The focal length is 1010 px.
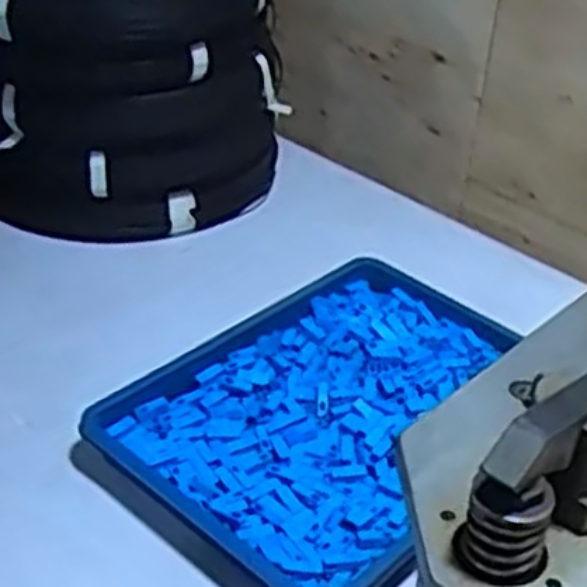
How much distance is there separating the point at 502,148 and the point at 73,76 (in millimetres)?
464

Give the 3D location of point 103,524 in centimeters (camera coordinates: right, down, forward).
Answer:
(-12.4, 15.1, 65.5)

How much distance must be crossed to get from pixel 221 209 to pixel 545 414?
2.051 ft

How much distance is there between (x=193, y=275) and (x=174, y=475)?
11.30 inches

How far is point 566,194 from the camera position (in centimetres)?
104.4

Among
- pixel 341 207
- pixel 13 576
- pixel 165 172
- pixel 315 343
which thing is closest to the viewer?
pixel 13 576

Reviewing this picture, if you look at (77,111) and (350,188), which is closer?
(77,111)

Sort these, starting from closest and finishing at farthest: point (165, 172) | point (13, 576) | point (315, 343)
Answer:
point (13, 576) < point (315, 343) < point (165, 172)

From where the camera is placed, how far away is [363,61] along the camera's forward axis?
3.758ft

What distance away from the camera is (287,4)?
3.698 ft

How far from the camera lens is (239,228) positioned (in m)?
0.973

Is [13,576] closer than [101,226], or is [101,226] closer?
[13,576]

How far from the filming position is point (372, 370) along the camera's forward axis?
2.533 feet

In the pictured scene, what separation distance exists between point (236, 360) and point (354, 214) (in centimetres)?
30.5

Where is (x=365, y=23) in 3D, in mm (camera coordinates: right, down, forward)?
(80, -297, 1122)

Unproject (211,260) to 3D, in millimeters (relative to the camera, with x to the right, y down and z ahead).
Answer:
(-77, -31, 950)

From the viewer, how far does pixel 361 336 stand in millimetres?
792

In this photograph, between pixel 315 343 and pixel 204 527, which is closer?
pixel 204 527

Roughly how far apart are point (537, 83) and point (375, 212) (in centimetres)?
20.2

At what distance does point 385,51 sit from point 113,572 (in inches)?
28.31

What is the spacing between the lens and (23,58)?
812mm

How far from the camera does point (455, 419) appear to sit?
16.95 inches

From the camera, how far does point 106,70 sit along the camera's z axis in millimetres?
812
